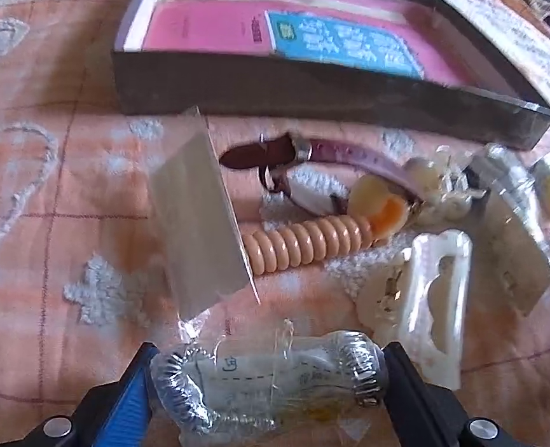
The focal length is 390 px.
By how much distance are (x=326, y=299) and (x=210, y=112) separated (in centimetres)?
11.9

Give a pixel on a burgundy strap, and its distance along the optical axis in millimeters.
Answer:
[269,155], 149 millimeters

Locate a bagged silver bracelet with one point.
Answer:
(244,397)

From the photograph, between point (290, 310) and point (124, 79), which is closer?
point (290, 310)

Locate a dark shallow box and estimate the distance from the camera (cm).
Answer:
[333, 95], 21.0 cm

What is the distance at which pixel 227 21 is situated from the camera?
285mm

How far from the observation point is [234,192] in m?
0.184

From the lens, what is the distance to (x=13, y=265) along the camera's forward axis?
14.2 cm

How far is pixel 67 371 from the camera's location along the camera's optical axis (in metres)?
0.125

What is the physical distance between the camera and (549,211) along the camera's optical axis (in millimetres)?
226

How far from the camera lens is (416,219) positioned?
194mm

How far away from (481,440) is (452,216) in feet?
0.520

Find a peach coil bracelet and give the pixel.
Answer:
(308, 244)

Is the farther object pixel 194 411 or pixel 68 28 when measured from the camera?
pixel 68 28

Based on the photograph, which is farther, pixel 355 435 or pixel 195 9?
pixel 195 9

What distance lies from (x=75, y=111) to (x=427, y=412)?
219mm

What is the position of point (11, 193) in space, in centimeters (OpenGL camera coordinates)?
(-12.8, 1.7, -16.0)

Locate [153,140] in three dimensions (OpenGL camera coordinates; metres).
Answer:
(-0.062, 0.043, -0.193)

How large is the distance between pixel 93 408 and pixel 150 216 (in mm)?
105

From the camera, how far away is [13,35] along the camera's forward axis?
0.251 meters

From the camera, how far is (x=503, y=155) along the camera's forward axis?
214mm
